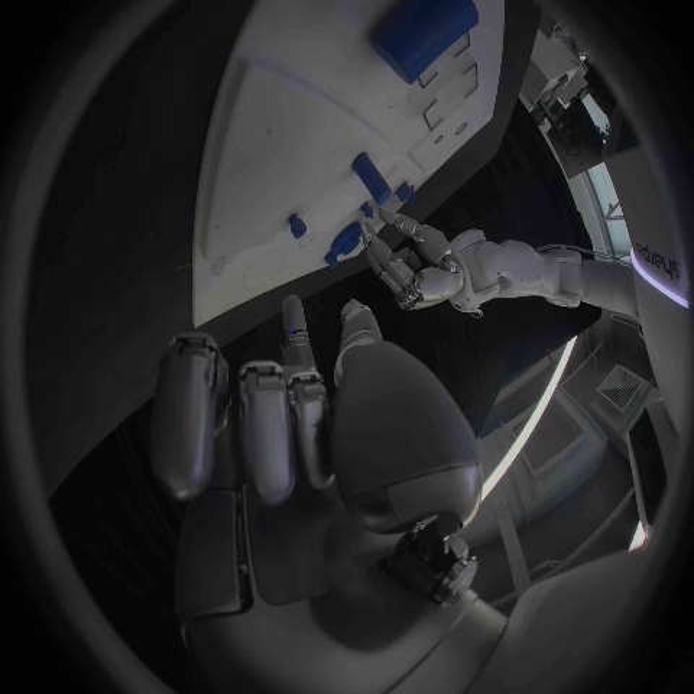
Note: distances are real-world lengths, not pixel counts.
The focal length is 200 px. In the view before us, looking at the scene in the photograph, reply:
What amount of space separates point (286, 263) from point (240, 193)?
0.15 meters

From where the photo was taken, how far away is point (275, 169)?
96 millimetres

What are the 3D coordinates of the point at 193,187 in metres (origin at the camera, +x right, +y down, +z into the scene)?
(-0.089, -0.076, 0.081)

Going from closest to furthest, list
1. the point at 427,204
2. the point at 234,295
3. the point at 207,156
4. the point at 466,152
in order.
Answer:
the point at 207,156 → the point at 234,295 → the point at 466,152 → the point at 427,204

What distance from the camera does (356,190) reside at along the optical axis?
0.19 m

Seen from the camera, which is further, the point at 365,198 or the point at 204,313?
the point at 365,198

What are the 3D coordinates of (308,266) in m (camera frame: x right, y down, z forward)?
(-0.055, -0.105, 0.305)

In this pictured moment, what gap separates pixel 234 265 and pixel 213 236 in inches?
2.61

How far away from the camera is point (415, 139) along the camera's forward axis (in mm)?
172

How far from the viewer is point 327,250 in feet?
1.00

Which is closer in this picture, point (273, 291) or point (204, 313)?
point (204, 313)

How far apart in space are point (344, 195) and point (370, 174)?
0.05 metres

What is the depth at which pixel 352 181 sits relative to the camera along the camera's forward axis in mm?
163

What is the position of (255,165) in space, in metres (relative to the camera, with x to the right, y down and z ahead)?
(-0.048, -0.080, 0.084)

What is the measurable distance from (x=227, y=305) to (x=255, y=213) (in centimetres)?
12.7

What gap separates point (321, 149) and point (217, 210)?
0.07 metres

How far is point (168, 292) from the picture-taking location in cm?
12.4

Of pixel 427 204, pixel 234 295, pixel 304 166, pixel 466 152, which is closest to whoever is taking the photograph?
pixel 304 166

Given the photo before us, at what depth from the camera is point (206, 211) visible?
0.09 meters

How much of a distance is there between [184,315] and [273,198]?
13.8 cm

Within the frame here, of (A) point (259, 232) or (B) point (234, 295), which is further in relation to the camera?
(B) point (234, 295)

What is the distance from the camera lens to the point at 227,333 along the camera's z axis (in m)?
0.28

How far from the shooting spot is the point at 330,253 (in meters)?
0.32
